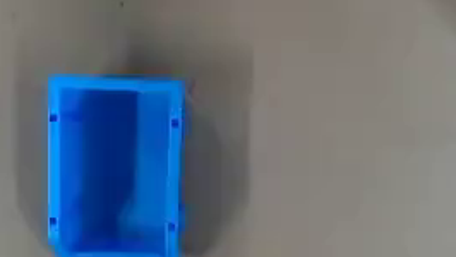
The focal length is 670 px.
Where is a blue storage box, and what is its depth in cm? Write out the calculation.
Location: (114, 129)
Edges: (48, 174), (180, 174)
Apparent span = 180 - 48 = 132 px
Physical span ≈ 11.2 cm
Depth = focal length * physical span / apparent span = 670 * 11.2 / 132 = 56.8 cm
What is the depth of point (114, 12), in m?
0.618
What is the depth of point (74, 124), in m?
0.591
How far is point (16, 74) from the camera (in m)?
0.631
